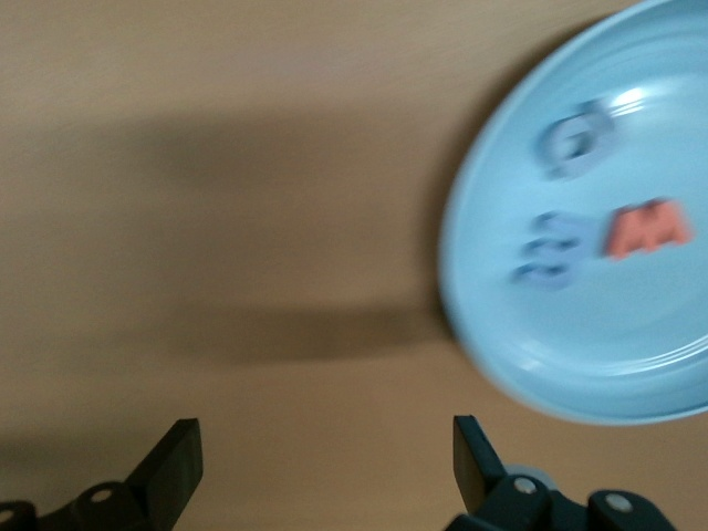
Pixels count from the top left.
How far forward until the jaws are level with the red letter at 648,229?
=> About 41 millimetres
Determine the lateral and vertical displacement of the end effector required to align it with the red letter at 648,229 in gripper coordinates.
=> 147 millimetres to the right and 73 millimetres up
